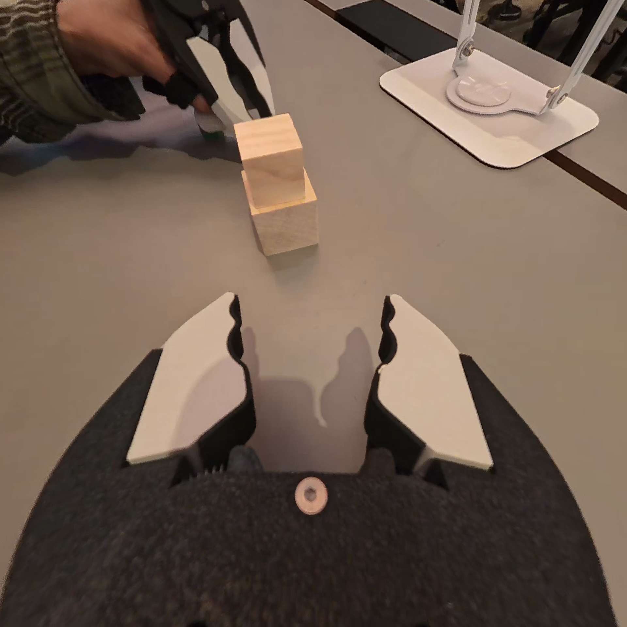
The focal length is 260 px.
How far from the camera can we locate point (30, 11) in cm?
20.9

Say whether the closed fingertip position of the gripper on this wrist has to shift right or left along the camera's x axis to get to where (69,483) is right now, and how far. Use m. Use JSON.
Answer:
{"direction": "left", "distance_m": 0.050}

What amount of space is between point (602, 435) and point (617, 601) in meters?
0.082

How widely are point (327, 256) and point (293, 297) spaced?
0.051m

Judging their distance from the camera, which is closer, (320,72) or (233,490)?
(233,490)

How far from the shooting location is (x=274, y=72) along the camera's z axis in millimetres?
378

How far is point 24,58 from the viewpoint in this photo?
0.223m

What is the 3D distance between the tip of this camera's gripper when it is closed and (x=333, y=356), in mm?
69

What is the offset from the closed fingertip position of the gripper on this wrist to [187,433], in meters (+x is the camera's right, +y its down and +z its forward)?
(-0.030, 0.038, -0.080)

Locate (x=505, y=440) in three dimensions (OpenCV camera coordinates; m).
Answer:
(0.046, 0.030, 0.063)

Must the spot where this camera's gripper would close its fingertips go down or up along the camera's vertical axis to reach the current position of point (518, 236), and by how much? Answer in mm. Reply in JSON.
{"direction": "up", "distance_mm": 61}

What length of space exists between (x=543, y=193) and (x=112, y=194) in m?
0.443

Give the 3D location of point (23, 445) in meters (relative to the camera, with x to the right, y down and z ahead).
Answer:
(-0.197, 0.089, 0.178)

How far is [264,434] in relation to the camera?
0.176 m

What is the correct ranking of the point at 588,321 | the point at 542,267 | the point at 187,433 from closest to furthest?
1. the point at 187,433
2. the point at 588,321
3. the point at 542,267

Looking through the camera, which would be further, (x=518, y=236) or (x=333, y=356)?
(x=518, y=236)

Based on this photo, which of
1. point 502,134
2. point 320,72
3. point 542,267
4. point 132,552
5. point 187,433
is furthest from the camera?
point 320,72

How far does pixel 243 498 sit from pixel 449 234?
0.261 m

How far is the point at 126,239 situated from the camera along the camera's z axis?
25.4 centimetres

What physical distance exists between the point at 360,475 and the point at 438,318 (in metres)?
0.181

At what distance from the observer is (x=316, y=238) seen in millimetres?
237

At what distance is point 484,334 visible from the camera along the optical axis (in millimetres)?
200

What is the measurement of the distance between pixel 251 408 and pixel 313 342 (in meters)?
0.129

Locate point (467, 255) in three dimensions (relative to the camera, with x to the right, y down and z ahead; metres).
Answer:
(0.136, -0.051, 0.232)

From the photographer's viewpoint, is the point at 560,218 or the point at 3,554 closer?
the point at 3,554

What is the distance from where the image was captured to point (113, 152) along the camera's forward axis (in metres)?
0.312

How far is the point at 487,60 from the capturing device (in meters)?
0.361
